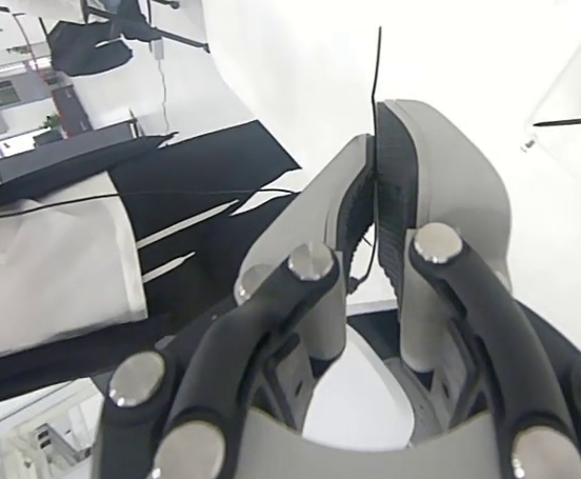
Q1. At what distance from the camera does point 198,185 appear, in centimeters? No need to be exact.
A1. 90 cm

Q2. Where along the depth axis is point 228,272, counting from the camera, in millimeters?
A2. 904 mm

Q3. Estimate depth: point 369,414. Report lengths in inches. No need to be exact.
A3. 18 in

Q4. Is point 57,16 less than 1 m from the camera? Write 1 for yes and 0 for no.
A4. 0

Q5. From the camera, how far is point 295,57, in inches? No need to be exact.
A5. 16 in

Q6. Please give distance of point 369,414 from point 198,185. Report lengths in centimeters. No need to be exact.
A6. 55 cm

